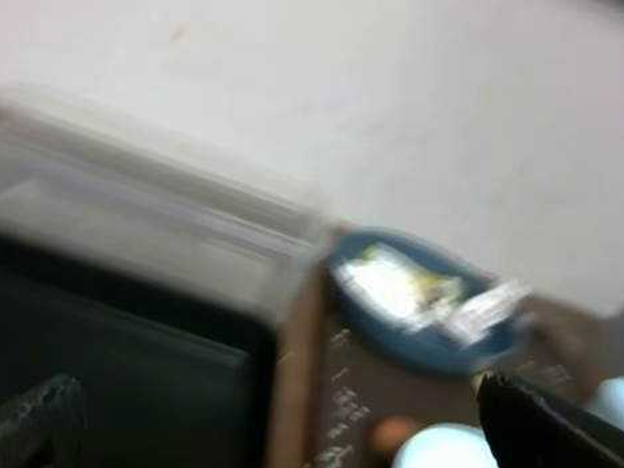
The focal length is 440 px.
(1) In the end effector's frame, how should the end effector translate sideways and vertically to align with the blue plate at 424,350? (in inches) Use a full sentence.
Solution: It's 5 in right and 7 in down in the gripper's frame.
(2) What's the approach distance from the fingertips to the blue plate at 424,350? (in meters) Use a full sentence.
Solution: The remaining forward travel before the fingers are even with the blue plate at 424,350 is 0.23 m.
